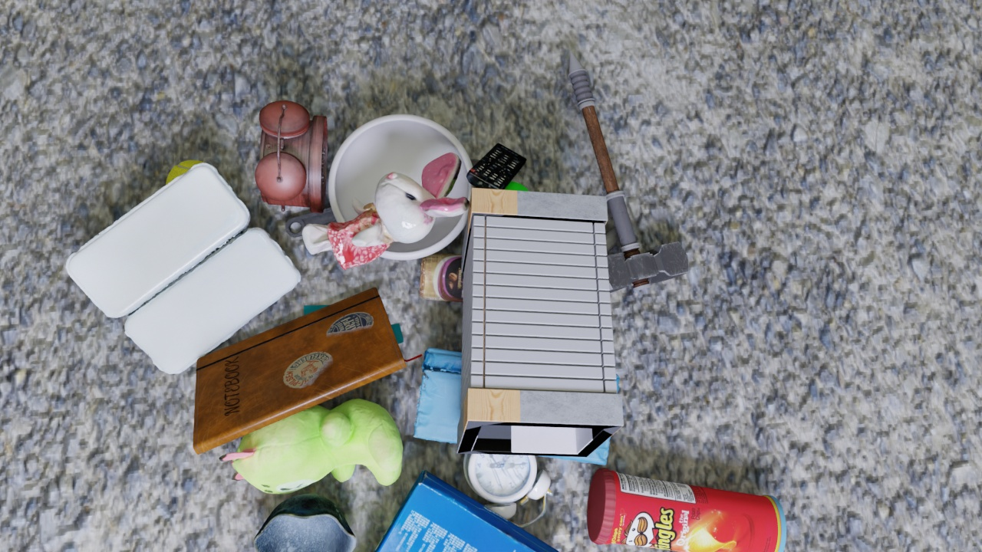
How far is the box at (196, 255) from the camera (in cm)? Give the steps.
Opposite edges: (106, 316), (247, 208)
Actual size: about 21.2 cm
Size in pixels = sqrt((247 - 106)^2 + (316 - 208)^2) = 178 px
Focal length: about 700 px
Distance = focal length * actual size / size in pixels = 700 * 21.2 / 178 = 83.4 cm
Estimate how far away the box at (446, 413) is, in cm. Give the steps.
Opposite edges: (416, 412), (609, 439)
Actual size: about 23.3 cm
Size in pixels = sqrt((609 - 416)^2 + (439 - 412)^2) = 195 px
Distance = focal length * actual size / size in pixels = 700 * 23.3 / 195 = 83.6 cm
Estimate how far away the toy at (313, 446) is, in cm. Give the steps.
Opposite edges: (223, 458), (402, 442)
Actual size: about 20.4 cm
Size in pixels = sqrt((402 - 223)^2 + (458 - 442)^2) = 180 px
Distance = focal length * actual size / size in pixels = 700 * 20.4 / 180 = 79.3 cm
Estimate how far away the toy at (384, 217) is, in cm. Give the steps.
Opposite edges: (301, 234), (460, 166)
Actual size: about 19.3 cm
Size in pixels = sqrt((460 - 301)^2 + (234 - 166)^2) = 173 px
Distance = focal length * actual size / size in pixels = 700 * 19.3 / 173 = 78.1 cm
